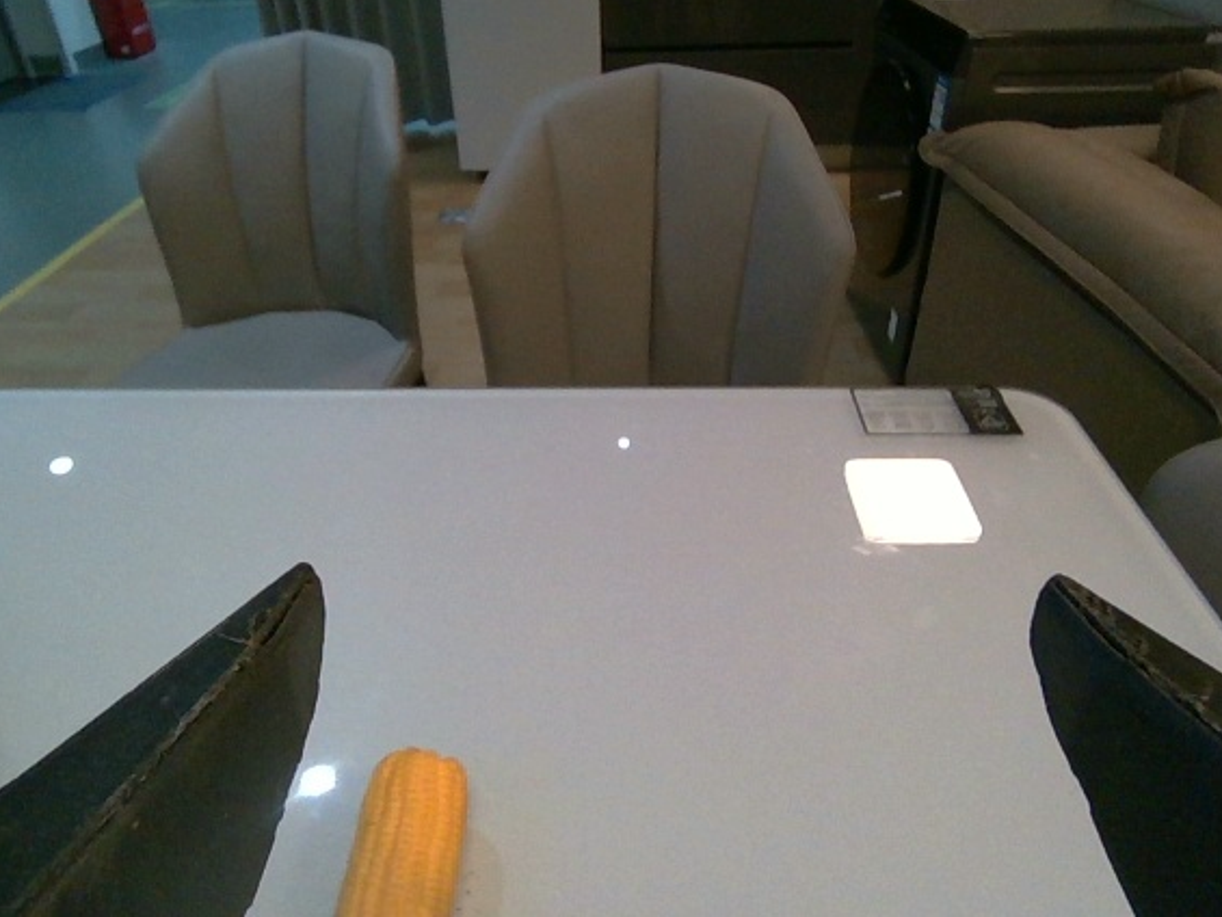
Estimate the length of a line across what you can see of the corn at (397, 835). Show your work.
Actual size ≈ 4.9 cm
Endpoints: (358, 827), (464, 851)
Size in pixels = √((464 − 358)² + (851 − 827)²) = 109 px
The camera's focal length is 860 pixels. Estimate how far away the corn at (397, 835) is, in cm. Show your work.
Depth = focal length × actual size / size in pixels = 860 × 4.9 / 109 = 38.7 cm
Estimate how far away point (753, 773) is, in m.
0.48
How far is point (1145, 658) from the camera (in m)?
0.08
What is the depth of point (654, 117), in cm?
100.9
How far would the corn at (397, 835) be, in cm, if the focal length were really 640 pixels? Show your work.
Depth = focal length × actual size / size in pixels = 640 × 4.9 / 109 = 28.8 cm
